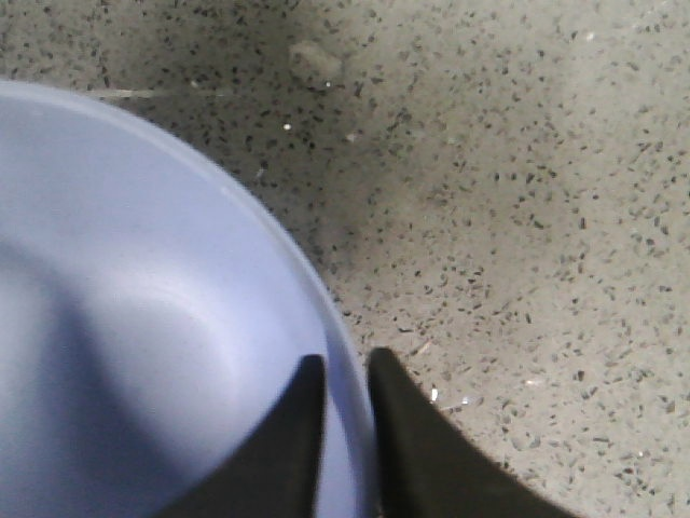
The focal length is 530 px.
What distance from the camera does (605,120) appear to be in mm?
161

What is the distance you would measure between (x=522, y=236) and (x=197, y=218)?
0.096 meters

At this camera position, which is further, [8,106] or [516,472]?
[516,472]

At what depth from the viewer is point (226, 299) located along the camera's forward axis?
150 millimetres

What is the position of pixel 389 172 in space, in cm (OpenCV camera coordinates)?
(1.3, -2.4, 16.5)

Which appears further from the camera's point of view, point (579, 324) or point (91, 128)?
point (579, 324)

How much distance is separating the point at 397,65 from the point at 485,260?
0.218 ft

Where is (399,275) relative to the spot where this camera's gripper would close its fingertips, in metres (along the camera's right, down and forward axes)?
(0.015, -0.023, 0.047)

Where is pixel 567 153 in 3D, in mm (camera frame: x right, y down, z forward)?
(66, -29, 161)

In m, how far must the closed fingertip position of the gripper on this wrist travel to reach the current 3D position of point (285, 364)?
0.030

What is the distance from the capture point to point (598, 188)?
0.528 feet

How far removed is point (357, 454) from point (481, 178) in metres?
0.095

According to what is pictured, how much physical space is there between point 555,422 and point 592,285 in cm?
4.3

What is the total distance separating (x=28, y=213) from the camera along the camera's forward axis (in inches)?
5.51

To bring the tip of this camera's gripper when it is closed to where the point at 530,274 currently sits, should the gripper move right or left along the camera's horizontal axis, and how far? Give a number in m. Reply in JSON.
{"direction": "right", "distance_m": 0.055}

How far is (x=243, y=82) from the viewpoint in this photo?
167 mm

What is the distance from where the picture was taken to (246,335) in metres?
0.151

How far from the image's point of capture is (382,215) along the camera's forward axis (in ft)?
0.540

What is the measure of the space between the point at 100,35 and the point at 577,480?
203 millimetres

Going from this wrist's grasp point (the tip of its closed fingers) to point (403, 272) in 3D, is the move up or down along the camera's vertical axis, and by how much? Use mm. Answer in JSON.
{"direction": "up", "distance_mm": 24}

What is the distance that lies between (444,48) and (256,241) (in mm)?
86

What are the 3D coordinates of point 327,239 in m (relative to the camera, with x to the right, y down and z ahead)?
(-0.007, -0.003, 0.165)

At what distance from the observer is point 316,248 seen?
0.543 ft

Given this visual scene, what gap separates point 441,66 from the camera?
16.4cm
